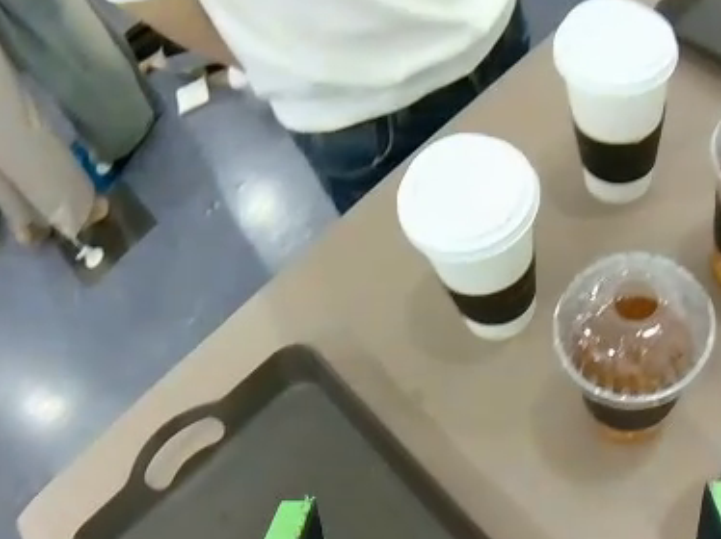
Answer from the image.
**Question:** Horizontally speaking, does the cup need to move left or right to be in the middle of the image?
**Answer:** left

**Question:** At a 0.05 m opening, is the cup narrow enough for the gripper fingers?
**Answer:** Nope.

